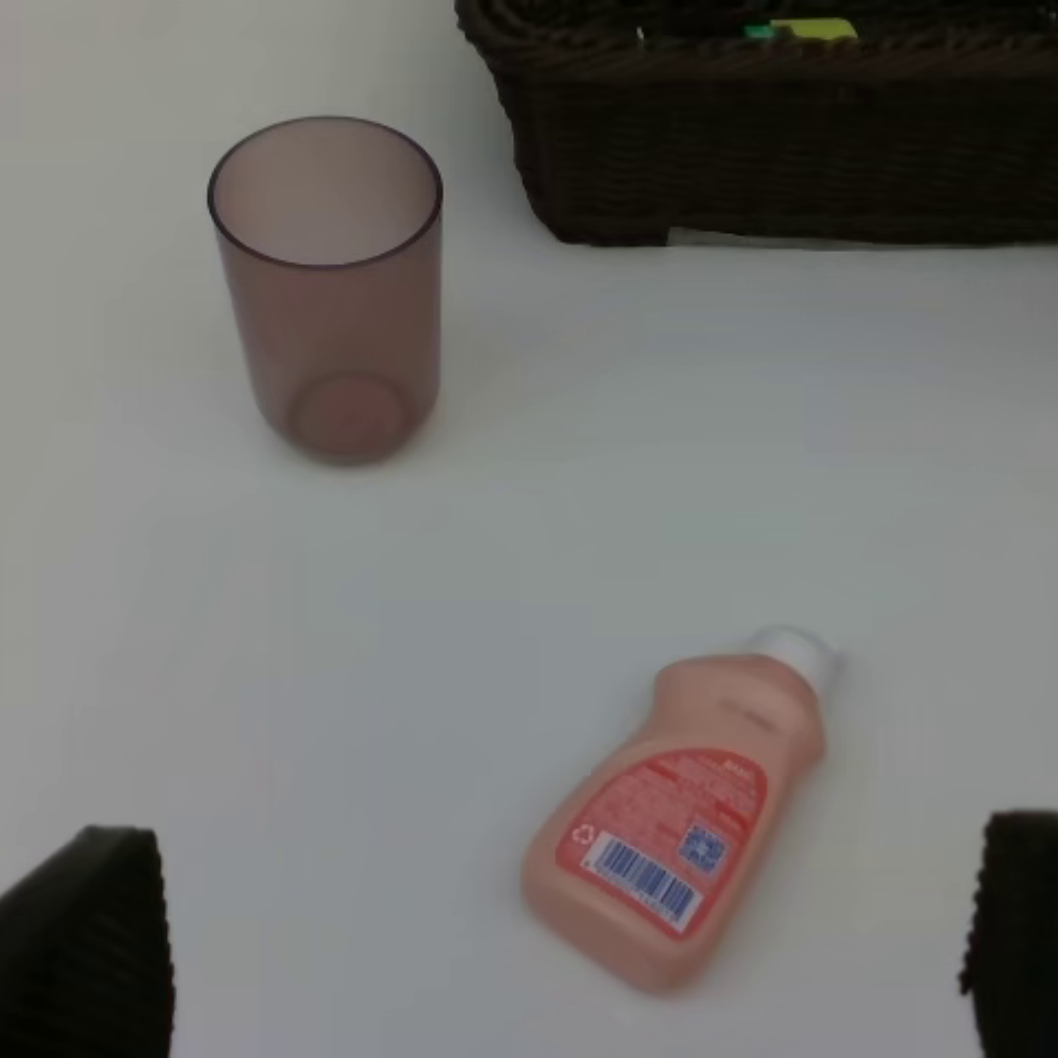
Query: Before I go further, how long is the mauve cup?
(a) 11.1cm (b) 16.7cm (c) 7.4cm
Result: a
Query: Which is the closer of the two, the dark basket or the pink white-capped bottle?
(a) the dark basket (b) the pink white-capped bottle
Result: b
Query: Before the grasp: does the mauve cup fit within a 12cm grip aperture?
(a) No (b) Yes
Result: b
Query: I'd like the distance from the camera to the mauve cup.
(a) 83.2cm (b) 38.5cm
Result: b
